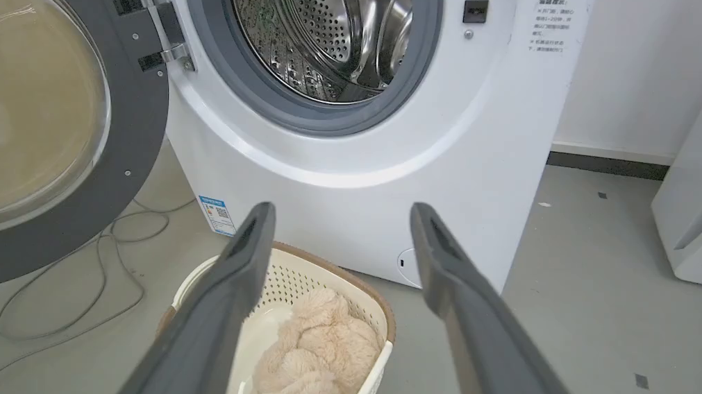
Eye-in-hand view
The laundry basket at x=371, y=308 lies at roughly 481 millimeters from the camera.
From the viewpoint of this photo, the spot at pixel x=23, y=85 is 367 millimeters away.
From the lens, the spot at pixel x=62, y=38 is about 369 millimeters away.
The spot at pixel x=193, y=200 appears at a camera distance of 936 millimeters.
